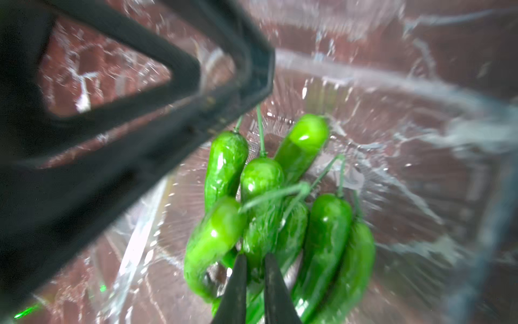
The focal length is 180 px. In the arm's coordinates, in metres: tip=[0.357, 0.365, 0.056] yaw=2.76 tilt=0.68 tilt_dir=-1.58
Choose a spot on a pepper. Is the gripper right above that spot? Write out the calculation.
Pepper: at (301, 135)
Spot straight below the gripper: (255, 263)
Error right in the image ≈ 0.024 m
Error up in the image ≈ 0.067 m
Image right, in the arm's axes = (cos(yaw), sin(yaw)) = (cos(2.76), sin(2.76)) = (-0.928, 0.372)
Image up, in the arm's axes = (-sin(yaw), cos(yaw)) = (-0.372, -0.928)
Move = error right × image right + error up × image up = 0.024 × (-0.928, 0.372) + 0.067 × (-0.372, -0.928) = (-0.047, -0.053) m
Target = tip + move = (0.357, 0.365) + (-0.047, -0.053) = (0.310, 0.312) m
Distance to move = √((-0.047)² + (-0.053)²) = 0.071 m
Lined up (within 0.02 m)? 0.071 ≥ 0.02, so no
